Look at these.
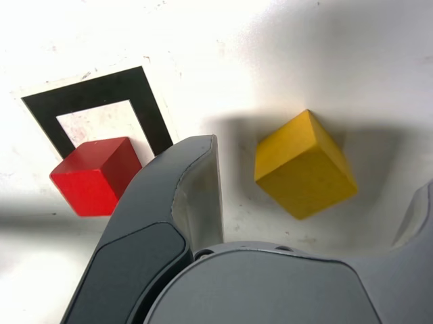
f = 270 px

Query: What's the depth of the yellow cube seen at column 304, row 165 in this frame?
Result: 5.3 inches
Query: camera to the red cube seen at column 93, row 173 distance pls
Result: 6.4 inches
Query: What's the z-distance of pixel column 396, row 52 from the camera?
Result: 5.3 inches
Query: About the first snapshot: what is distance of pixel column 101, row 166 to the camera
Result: 6.4 inches
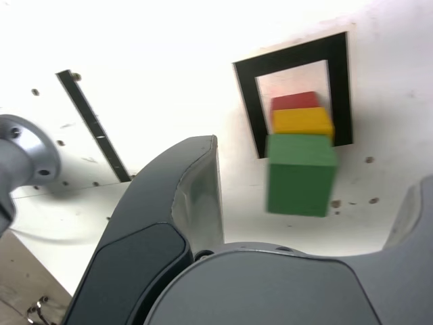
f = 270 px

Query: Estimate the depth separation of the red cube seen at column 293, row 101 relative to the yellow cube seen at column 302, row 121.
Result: 1.7 inches
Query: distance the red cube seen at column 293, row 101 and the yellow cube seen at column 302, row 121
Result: 1.9 inches
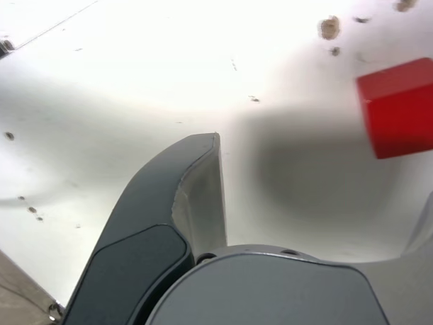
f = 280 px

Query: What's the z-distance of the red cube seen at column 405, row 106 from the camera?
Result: 5.7 inches
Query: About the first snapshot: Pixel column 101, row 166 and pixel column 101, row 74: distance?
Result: 2.3 inches
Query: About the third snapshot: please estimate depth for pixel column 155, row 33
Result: 7.7 inches
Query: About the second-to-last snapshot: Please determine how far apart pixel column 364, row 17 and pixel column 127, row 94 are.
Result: 9.0 inches
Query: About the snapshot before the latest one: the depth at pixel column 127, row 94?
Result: 11.1 inches
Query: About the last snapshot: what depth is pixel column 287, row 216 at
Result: 10.3 inches
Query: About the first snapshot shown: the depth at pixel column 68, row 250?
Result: 11.5 inches
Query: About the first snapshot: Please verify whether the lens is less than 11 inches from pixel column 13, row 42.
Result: yes
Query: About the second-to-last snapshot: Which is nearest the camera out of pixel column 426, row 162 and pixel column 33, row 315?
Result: pixel column 426, row 162
